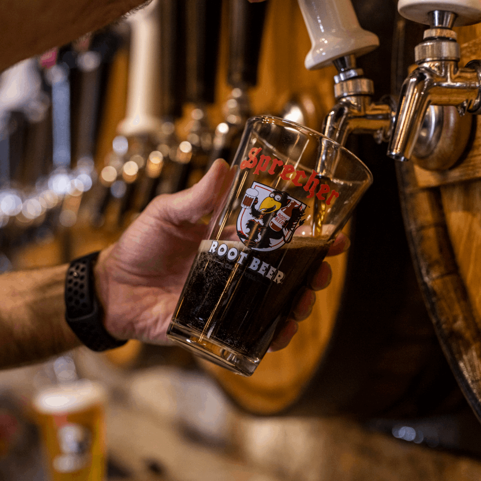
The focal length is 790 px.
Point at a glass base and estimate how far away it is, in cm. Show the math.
Position in the image: (212, 349)
Edges: (168, 329), (254, 370)
Span in the image = sqrt((254 - 168)^2 + (370 - 329)^2) = 95 px
Actual span: about 5.9 cm
Distance from the camera = focal length * actual span / span in the image = 790 * 5.9 / 95 = 49.1 cm
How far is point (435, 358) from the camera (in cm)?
66.4
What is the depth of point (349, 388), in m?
0.659
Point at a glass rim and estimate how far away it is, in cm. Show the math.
Position in the image: (315, 133)
Edges: (250, 117), (372, 172)
Span in the image = sqrt((372 - 250)^2 + (172 - 117)^2) = 134 px
Actual span: about 7.9 cm
Distance from the camera = focal length * actual span / span in the image = 790 * 7.9 / 134 = 46.6 cm
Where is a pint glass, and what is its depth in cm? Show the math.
Position in the image: (265, 241)
Edges: (206, 356), (319, 135)
Span in the image = sqrt((319 - 206)^2 + (356 - 135)^2) = 248 px
Actual span: about 14.9 cm
Distance from the camera = focal length * actual span / span in the image = 790 * 14.9 / 248 = 47.5 cm
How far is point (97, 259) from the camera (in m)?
0.680
